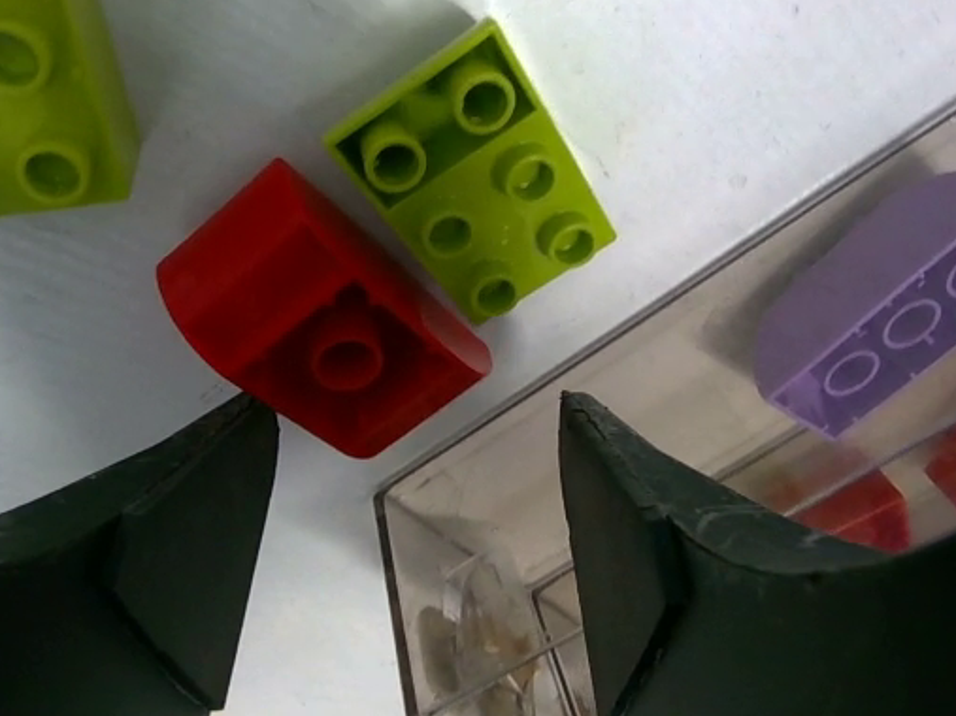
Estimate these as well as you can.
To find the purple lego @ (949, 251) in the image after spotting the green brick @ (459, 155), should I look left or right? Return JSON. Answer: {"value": "right"}
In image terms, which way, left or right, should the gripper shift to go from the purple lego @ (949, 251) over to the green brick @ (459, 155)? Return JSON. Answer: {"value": "left"}
